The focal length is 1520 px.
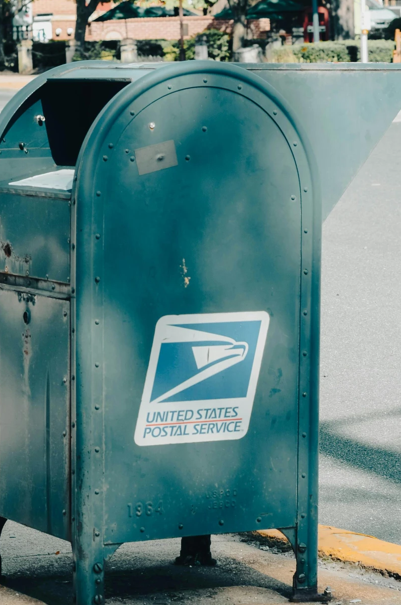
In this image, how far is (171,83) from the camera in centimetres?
403

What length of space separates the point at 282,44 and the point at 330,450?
4240 cm

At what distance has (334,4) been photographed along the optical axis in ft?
172

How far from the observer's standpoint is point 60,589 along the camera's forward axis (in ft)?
15.0

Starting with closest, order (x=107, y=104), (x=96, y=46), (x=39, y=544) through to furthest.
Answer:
(x=107, y=104) < (x=39, y=544) < (x=96, y=46)

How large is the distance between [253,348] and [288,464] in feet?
1.19

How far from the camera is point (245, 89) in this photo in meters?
4.14

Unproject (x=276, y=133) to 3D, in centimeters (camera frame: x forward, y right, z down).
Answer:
(421, 21, -47)

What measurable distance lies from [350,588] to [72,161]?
1598 millimetres

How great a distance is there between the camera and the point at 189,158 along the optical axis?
4086 mm

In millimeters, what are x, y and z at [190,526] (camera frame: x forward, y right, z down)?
(4200, -27, 619)

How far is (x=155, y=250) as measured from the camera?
161 inches

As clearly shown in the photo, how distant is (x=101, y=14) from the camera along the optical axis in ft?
197

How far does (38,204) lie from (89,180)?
29cm

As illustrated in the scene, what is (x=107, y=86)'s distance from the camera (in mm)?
4806

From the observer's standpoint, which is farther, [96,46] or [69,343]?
[96,46]

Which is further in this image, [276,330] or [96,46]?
[96,46]

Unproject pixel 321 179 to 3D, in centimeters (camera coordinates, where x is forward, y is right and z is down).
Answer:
(446, 35, -36)

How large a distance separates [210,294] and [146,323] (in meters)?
0.20

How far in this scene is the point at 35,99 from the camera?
15.2ft

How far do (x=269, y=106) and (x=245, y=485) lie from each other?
106cm

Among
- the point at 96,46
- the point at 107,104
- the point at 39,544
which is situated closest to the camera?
the point at 107,104
